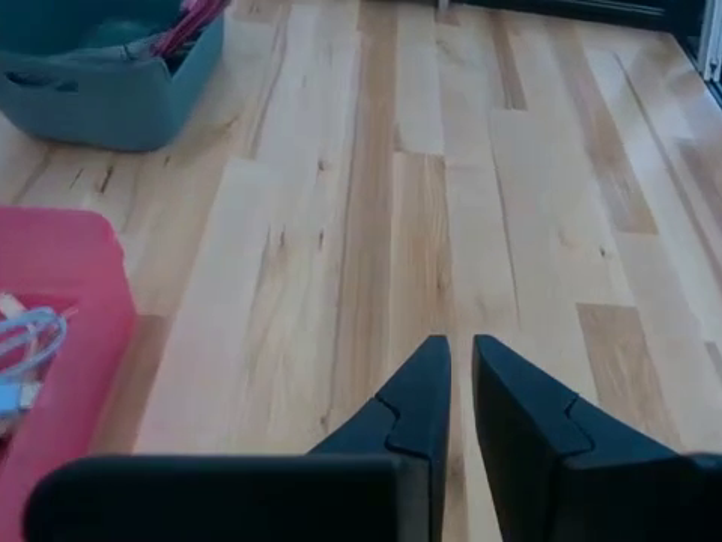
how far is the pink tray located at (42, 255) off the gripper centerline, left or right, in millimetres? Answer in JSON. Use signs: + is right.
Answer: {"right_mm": -219}
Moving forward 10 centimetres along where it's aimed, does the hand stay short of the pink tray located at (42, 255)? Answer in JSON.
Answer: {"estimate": true}
